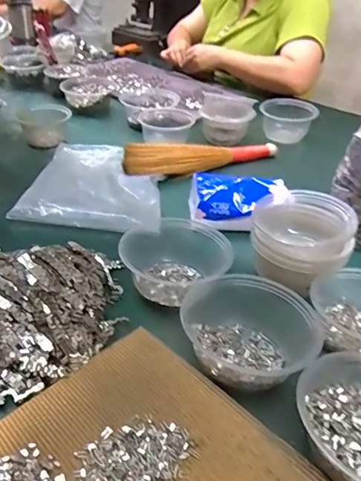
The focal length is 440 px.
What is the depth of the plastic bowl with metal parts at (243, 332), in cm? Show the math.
Endpoints: (183, 329), (323, 329)
Actual span ~ 14.9 cm
Apparent span = 323 - 183 = 140 px
Depth = focal length * actual span / apparent span = 440 * 14.9 / 140 = 46.8 cm
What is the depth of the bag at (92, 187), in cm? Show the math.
Endpoints: (11, 207), (160, 225)
Actual span ~ 26.6 cm
Apparent span = sqrt((160 - 11)**2 + (225 - 207)**2) = 150 px
Depth = focal length * actual span / apparent span = 440 * 26.6 / 150 = 78.0 cm
